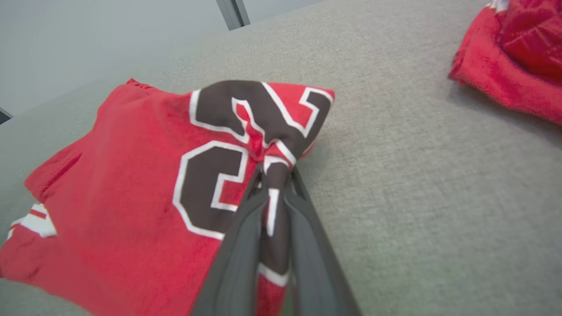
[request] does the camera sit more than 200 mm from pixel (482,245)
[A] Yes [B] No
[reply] B
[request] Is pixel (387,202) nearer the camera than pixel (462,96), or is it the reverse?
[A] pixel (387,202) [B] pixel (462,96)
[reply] A
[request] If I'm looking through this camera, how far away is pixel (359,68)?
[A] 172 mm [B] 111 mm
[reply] A
